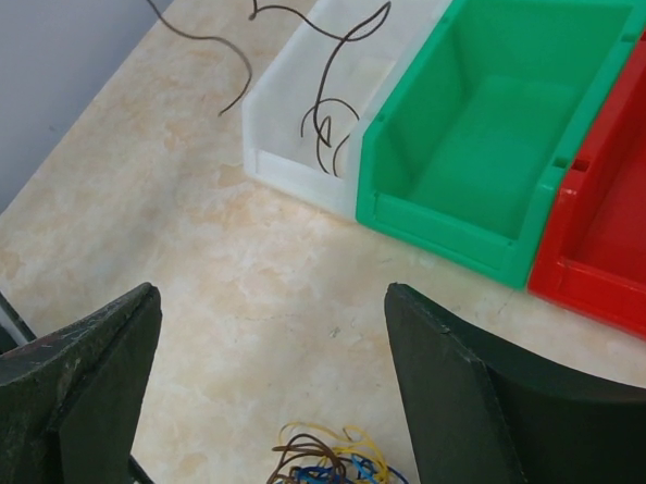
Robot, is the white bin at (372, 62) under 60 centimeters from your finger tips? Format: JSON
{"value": true}
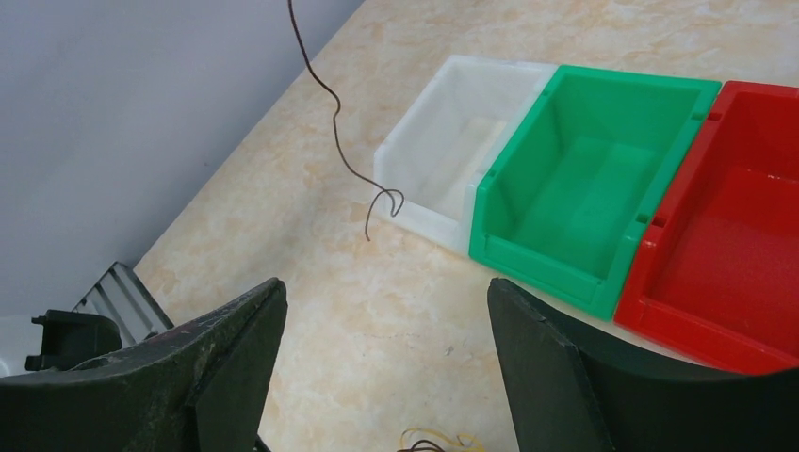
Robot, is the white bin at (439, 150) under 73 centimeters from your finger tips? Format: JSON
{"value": true}
